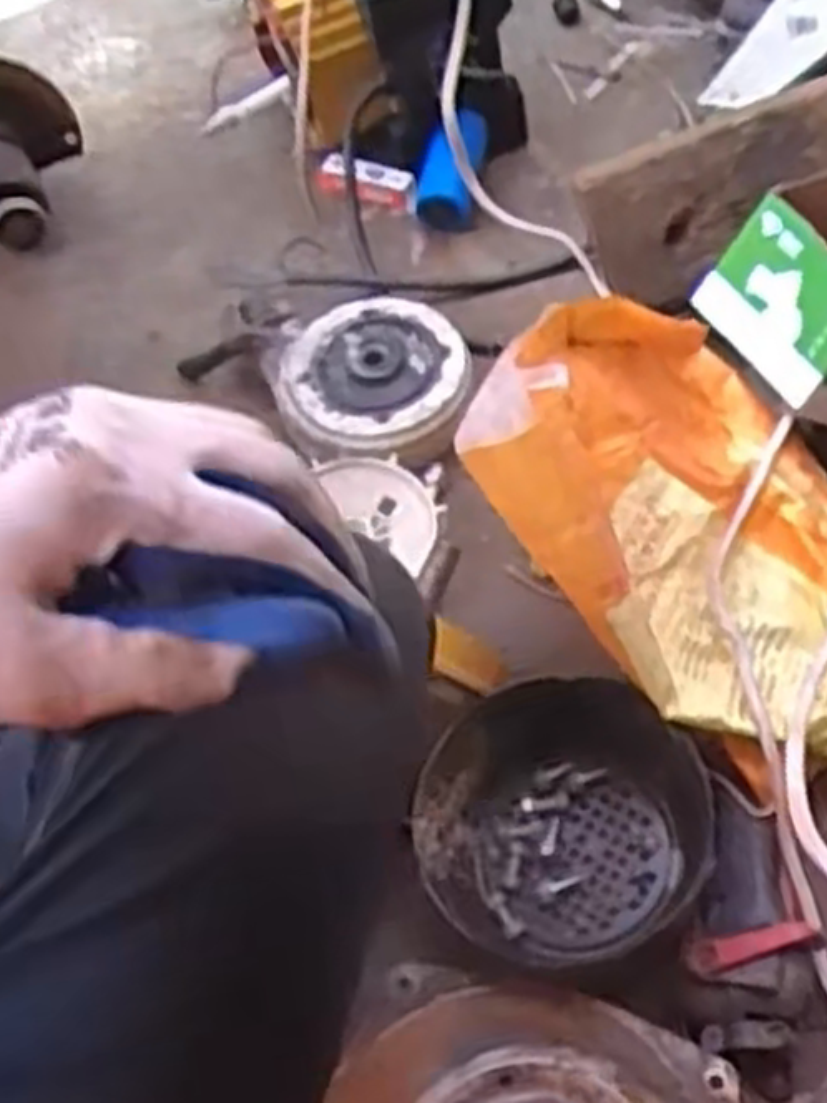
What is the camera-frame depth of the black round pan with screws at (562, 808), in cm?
80.4
